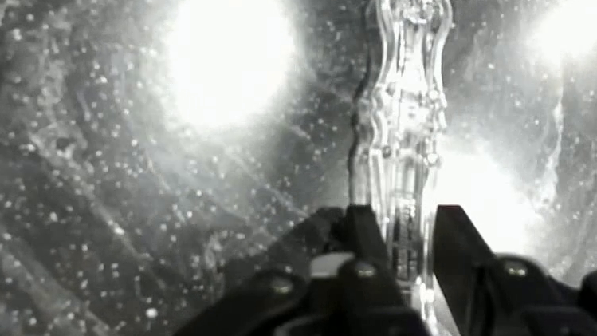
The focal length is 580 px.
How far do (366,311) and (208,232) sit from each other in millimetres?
79

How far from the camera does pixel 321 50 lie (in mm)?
186

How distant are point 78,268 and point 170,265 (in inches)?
0.99

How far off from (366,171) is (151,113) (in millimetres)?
66

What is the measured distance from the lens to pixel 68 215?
16.4cm

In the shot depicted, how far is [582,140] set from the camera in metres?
0.202

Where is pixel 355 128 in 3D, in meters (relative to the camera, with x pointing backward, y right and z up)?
(-0.181, 0.018, 0.012)

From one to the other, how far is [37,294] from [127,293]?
2.4cm

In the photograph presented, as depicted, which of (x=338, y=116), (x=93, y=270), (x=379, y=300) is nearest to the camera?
(x=379, y=300)

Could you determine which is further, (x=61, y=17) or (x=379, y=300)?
(x=61, y=17)

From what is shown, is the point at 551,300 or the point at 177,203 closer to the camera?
the point at 551,300

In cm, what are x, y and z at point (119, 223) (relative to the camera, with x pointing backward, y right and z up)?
(-16.7, -5.1, -1.6)

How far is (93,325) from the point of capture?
0.163m

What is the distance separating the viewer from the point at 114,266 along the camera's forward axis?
0.543 feet

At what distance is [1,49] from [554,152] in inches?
6.93

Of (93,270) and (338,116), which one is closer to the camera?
(93,270)

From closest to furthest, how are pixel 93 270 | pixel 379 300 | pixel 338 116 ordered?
1. pixel 379 300
2. pixel 93 270
3. pixel 338 116

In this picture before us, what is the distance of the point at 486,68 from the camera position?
19.7 centimetres

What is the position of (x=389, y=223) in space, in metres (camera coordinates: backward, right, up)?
(-0.171, 0.027, -0.016)

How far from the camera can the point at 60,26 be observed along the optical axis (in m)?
0.170

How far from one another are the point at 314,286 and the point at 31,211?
8.7 centimetres

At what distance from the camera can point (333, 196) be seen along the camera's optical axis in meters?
0.182

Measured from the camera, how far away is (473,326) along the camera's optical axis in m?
0.136
